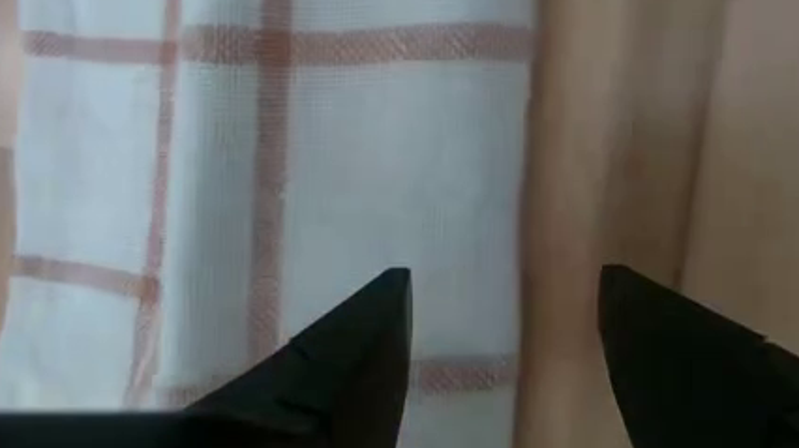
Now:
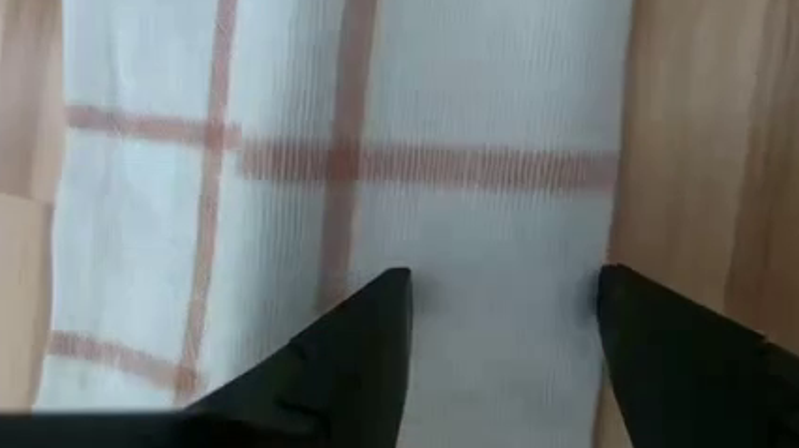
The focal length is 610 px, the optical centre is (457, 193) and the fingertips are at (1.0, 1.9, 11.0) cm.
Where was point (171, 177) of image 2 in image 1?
[130, 96]
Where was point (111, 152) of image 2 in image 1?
[71, 76]
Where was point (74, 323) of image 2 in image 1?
[39, 246]
